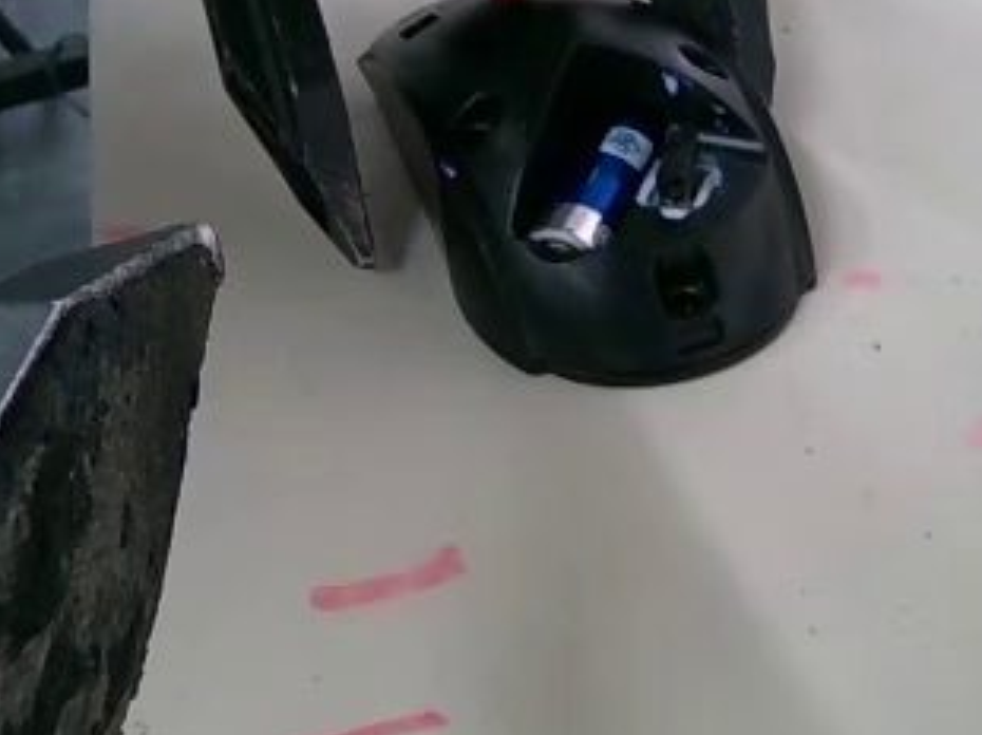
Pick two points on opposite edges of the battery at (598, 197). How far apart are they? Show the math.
True size ≈ 2.4 cm
Edges: (557, 252), (646, 136)
Apparent size = √((646 − 557)² + (252 − 136)²) = 146 px
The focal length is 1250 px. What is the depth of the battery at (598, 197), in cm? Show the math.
Distance = focal length × true size ÷ apparent size = 1250 × 2.4 ÷ 146 = 20.5 cm
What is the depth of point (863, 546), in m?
0.155
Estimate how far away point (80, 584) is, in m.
0.071
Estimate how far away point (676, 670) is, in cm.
14.3
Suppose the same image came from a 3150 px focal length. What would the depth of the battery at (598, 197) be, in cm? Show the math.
Distance = focal length × true size ÷ apparent size = 3150 × 2.4 ÷ 146 = 51.8 cm
